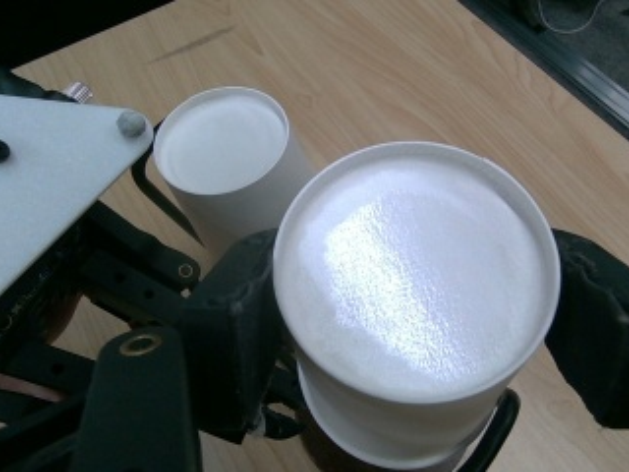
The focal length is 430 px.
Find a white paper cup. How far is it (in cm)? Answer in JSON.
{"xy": [417, 270], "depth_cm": 8.3}
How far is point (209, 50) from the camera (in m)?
0.409
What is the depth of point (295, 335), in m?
0.078
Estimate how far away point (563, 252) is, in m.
0.087
